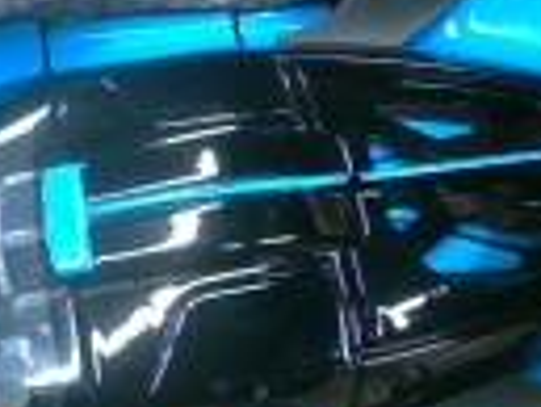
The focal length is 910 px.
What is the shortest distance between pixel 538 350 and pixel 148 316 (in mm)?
40

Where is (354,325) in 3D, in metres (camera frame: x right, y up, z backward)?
(0.007, -0.011, -0.091)

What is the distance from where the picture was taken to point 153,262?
0.087 meters

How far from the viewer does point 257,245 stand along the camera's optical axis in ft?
0.294

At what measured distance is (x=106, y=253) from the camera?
0.086m

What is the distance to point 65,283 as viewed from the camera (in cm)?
8.6

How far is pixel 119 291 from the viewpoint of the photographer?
0.283 feet

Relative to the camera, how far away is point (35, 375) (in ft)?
0.285

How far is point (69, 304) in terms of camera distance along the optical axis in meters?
0.086

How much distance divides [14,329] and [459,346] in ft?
0.143

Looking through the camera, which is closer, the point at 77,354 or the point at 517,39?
the point at 77,354

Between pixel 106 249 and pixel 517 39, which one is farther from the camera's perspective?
pixel 517 39

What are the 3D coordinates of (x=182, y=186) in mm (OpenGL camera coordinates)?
(-9, 2, -90)

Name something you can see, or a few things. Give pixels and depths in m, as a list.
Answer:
- blue toy car (215, 274): 0.088 m

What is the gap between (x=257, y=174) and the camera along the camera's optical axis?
0.092 meters

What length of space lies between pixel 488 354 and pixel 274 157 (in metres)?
0.028
